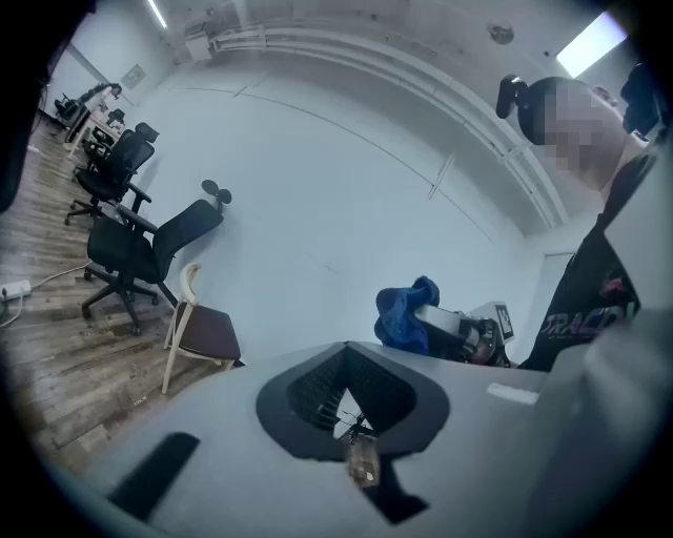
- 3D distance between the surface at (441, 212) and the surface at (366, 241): 0.81 meters
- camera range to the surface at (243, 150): 1.16 meters
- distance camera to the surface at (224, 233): 1.11 meters
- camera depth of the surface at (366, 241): 1.21 meters
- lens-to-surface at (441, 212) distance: 1.31 meters
